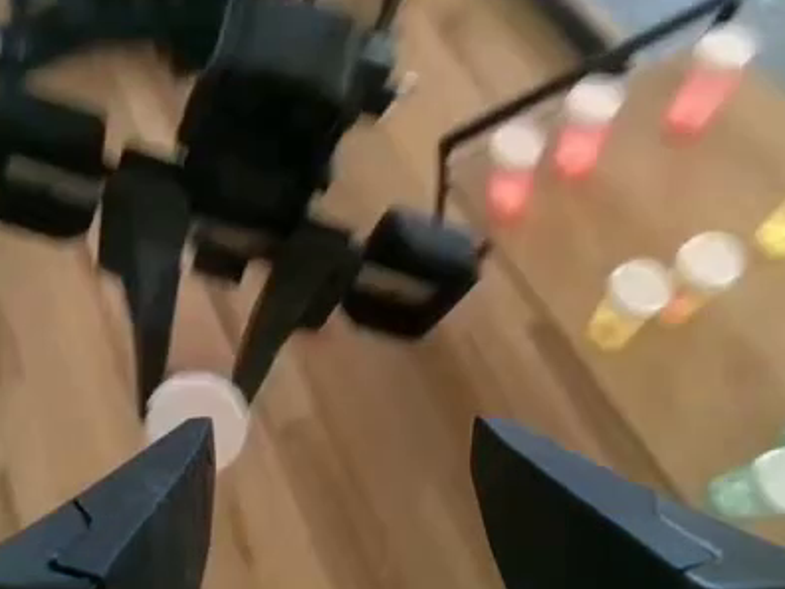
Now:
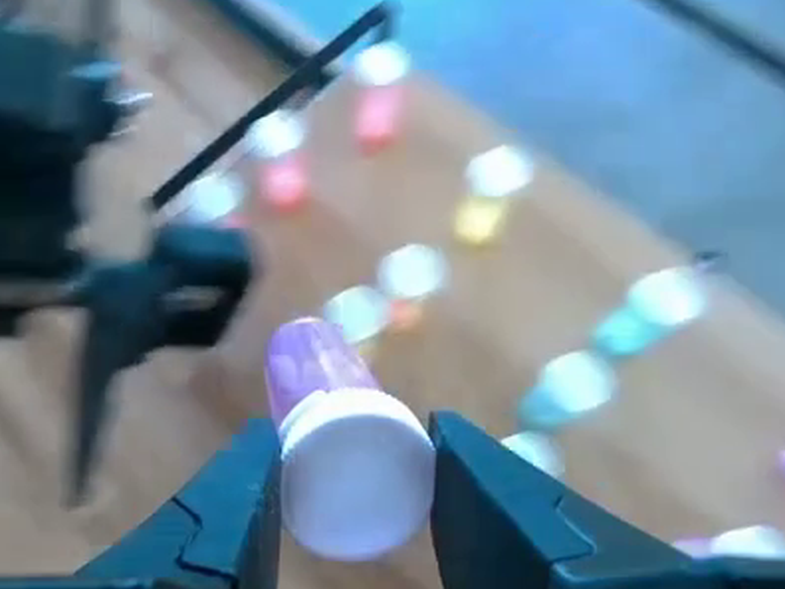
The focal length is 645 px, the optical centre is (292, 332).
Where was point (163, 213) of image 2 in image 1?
[449, 162]
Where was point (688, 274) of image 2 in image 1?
out of view
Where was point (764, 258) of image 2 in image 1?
out of view
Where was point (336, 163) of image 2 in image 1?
[633, 146]
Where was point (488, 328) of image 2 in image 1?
[770, 343]
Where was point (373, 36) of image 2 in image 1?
[711, 22]
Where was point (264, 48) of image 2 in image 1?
[558, 31]
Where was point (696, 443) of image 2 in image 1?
out of view
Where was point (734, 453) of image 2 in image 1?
out of view
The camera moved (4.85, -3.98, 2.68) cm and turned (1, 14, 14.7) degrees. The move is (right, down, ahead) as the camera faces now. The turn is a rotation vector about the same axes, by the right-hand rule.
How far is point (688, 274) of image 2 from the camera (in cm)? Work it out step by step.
Same point in image 1: out of view, so can't triangulate
Depth by eye ~ 36.8 cm
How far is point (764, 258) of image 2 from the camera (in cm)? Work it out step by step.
Same point in image 1: out of view, so can't triangulate
Depth by eye ~ 142.2 cm
